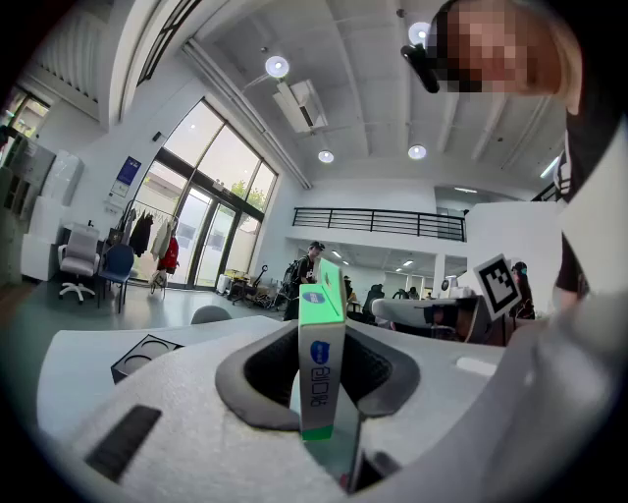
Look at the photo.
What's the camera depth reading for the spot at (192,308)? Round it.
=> The z-distance from the camera to the spot at (192,308) is 216 cm.
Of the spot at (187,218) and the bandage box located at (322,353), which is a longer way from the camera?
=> Of the pair the spot at (187,218) and the bandage box located at (322,353), the one farther out is the spot at (187,218).
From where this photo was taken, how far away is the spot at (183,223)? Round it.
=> The camera is separated from the spot at (183,223) by 269 cm.
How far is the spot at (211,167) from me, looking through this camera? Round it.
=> The camera depth at the spot at (211,167) is 303 cm.
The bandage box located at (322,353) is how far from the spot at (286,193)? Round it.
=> The distance of the spot at (286,193) from the bandage box located at (322,353) is about 590 cm.
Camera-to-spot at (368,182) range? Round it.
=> The spot at (368,182) is at a depth of 528 cm.
